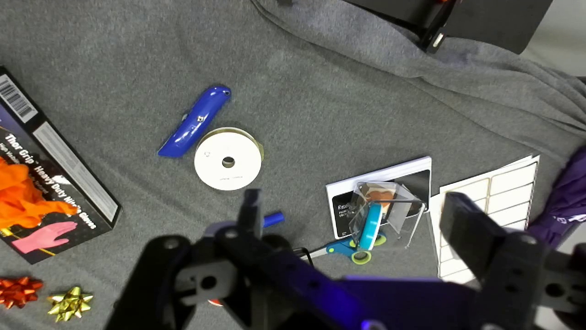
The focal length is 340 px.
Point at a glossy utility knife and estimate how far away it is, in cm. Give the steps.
Location: (196, 123)
Edges: (169, 157), (223, 86)
Apparent size = √((223 − 169)² + (157 − 86)²) = 89 px
Real size ≈ 13.6 cm
Depth = focal length × real size / apparent size = 340 × 13.6 / 89 = 52.0 cm
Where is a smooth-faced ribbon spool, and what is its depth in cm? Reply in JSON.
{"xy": [224, 174], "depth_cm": 52.8}
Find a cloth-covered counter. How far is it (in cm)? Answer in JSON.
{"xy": [297, 114], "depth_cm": 52.6}
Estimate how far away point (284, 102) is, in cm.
51.3
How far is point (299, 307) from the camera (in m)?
0.08
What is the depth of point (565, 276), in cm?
11.1
